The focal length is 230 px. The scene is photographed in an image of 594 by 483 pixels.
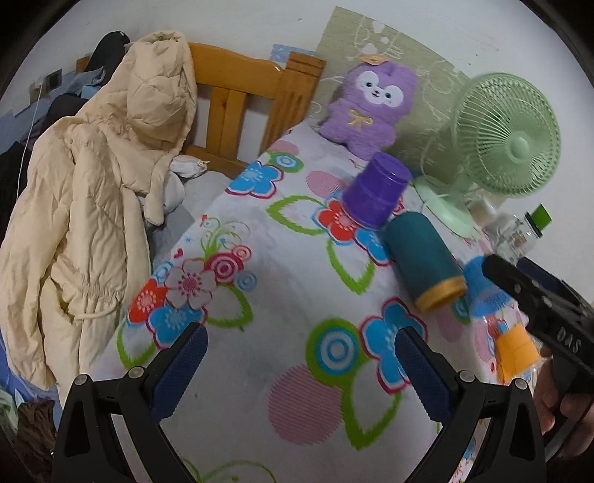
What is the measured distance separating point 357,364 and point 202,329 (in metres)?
0.125

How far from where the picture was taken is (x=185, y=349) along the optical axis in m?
0.085

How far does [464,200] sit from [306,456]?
0.625 meters

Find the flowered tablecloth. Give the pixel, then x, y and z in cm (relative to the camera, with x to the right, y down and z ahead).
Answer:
(290, 290), at (-0.8, 2.6, 18.9)

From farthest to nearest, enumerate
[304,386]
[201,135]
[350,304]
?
[201,135] > [350,304] > [304,386]

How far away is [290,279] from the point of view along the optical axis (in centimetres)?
19.5

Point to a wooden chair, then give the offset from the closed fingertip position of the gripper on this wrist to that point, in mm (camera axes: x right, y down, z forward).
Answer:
[238,97], offset (-139, -404, 281)

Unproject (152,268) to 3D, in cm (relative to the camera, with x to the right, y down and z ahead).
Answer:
(-22.4, 1.4, 29.8)

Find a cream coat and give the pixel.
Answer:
[93,208]

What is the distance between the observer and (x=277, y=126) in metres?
0.441

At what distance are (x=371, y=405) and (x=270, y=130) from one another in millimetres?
522

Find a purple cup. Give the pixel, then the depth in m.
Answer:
[375, 191], 0.234 m

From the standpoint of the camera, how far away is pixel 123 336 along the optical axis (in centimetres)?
12.0

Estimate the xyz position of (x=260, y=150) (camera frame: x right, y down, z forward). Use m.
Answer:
(-0.099, -0.275, 0.527)

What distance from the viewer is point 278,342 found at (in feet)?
0.526

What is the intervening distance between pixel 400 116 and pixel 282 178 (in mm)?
275

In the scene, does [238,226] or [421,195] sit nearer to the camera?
[238,226]

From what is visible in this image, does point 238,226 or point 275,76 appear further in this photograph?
point 275,76

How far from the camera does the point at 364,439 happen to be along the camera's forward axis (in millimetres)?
131

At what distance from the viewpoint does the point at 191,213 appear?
15.62 inches

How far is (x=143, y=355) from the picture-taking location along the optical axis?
120 millimetres
